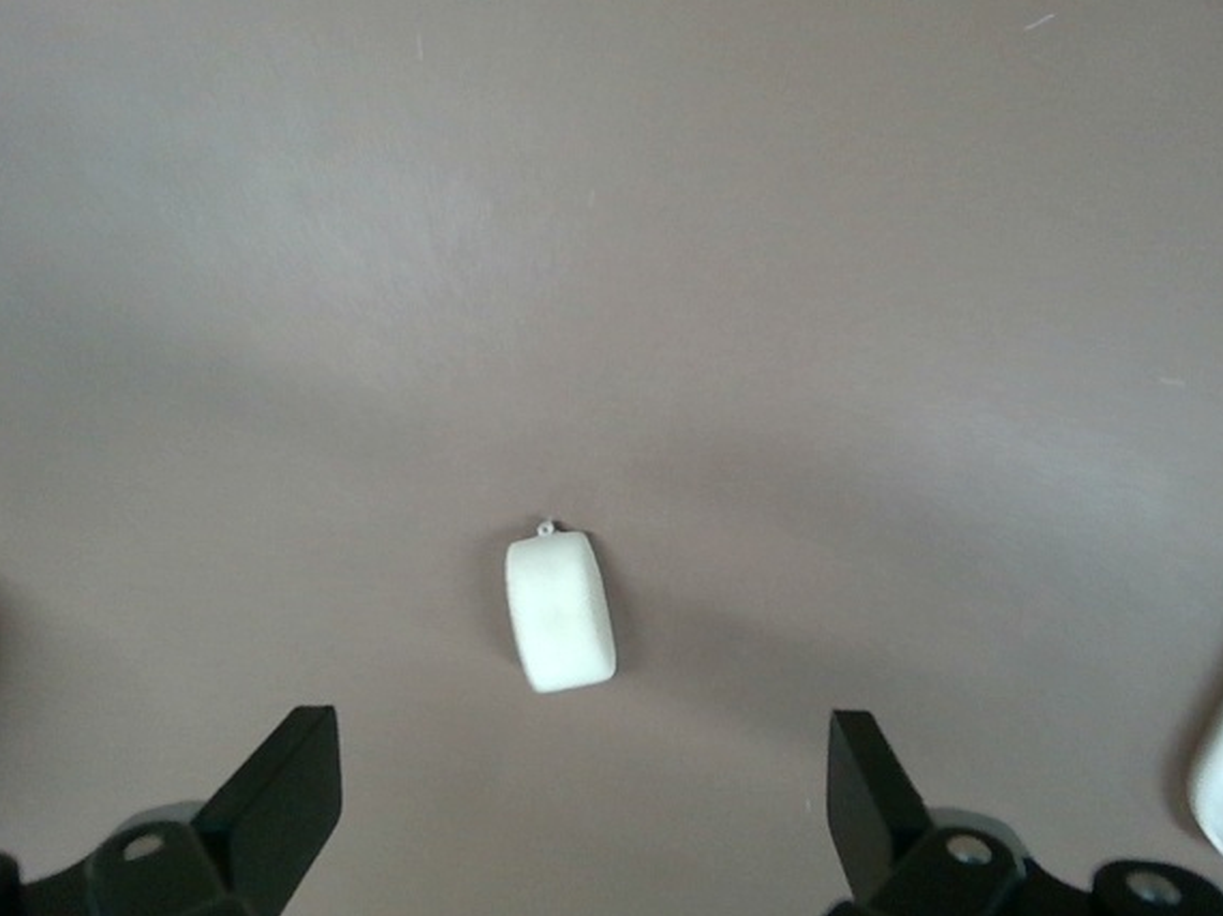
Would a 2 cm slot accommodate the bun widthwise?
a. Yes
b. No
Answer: b. No
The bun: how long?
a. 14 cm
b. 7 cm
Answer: b. 7 cm
